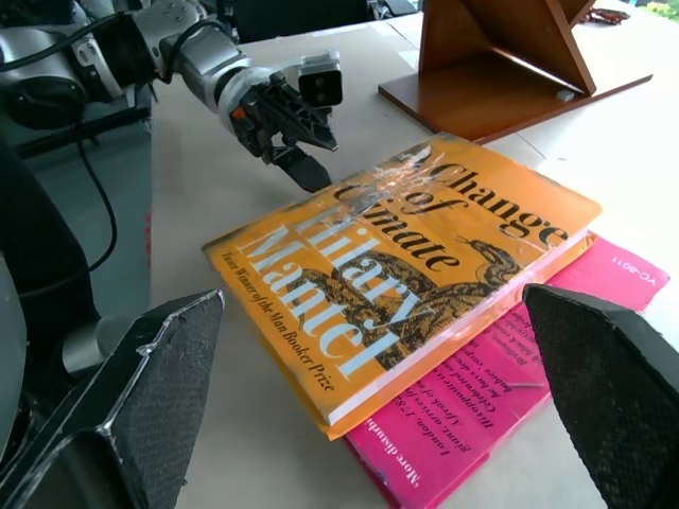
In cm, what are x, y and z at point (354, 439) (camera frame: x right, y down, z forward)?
(1.0, 9.2, 20.6)

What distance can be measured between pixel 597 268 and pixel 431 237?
103mm

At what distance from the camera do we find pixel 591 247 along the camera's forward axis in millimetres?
263

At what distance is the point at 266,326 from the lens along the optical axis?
22.3 centimetres

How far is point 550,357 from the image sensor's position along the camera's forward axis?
90mm

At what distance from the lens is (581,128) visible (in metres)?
0.410

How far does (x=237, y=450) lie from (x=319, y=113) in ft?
0.753

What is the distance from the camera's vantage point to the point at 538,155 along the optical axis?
389mm

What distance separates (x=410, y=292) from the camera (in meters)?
0.227

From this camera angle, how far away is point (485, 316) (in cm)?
22.5

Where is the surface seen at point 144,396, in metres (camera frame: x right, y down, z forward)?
(-0.030, 0.022, 0.065)

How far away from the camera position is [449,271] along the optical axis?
0.766 ft

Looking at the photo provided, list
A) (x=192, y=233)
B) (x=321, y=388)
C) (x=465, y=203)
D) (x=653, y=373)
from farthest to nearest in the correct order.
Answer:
(x=192, y=233), (x=465, y=203), (x=321, y=388), (x=653, y=373)

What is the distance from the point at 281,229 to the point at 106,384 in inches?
8.48

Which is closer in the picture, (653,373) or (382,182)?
(653,373)

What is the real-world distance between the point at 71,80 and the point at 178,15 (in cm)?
10.5

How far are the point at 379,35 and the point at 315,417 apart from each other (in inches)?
23.64

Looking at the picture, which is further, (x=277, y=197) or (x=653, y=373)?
(x=277, y=197)

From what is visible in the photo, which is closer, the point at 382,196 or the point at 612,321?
the point at 612,321

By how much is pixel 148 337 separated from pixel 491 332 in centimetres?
21.1

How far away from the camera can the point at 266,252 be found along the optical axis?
261 mm

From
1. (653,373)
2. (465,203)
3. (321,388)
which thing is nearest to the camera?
(653,373)

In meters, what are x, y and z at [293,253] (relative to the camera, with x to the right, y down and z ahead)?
(-0.026, 0.000, 0.258)
